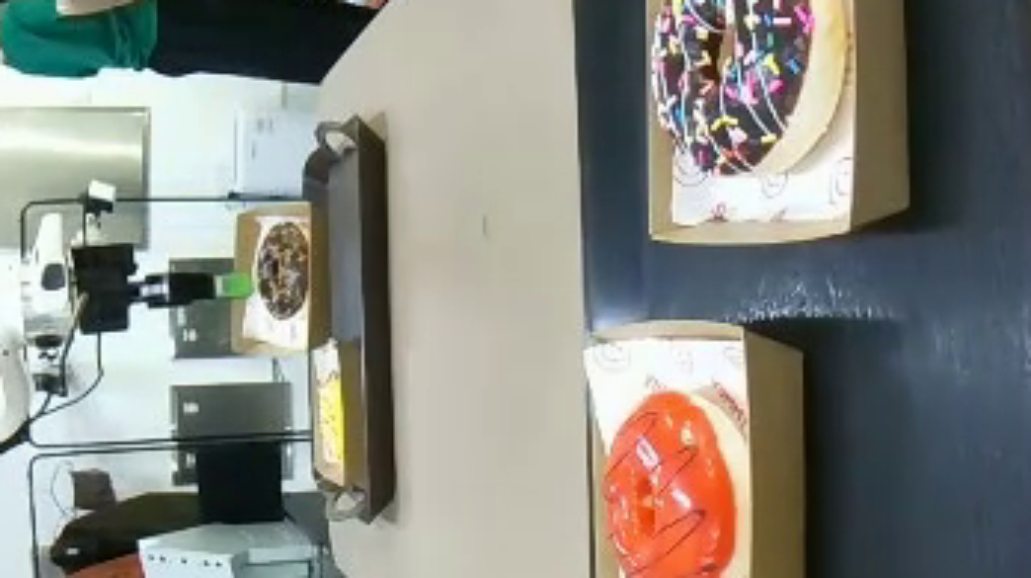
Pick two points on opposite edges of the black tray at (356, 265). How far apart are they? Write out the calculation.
True size ≈ 40.0 cm
Edge pixels: (341, 123), (359, 520)
Size in pixels = √((359 − 341)² + (520 − 123)²) = 397 px
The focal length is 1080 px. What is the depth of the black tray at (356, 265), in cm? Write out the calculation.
Distance = focal length × true size / size in pixels = 1080 × 40.0 / 397 = 108.8 cm
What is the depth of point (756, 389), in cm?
37.5
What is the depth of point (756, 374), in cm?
37.6
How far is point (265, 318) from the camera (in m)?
1.028
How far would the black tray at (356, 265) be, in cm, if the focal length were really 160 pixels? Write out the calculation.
Distance = focal length × true size / size in pixels = 160 × 40.0 / 397 = 16.1 cm
